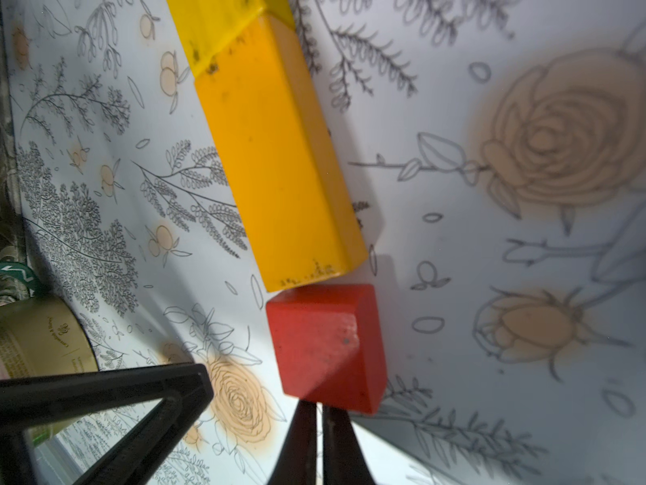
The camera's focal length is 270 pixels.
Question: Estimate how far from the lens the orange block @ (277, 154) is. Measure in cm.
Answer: Looking through the camera, the orange block @ (277, 154) is about 7.1 centimeters away.

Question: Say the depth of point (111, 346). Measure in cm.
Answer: In camera coordinates, point (111, 346) has a depth of 18.0 centimeters.

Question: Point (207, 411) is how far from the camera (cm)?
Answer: The range from the camera to point (207, 411) is 14.1 centimeters.

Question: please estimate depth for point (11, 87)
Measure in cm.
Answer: The range from the camera to point (11, 87) is 16.7 centimeters.

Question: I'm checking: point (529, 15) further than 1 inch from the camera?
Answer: Yes.

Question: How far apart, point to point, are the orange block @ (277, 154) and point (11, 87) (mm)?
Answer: The segment joining the orange block @ (277, 154) and point (11, 87) has a length of 219 millimeters.

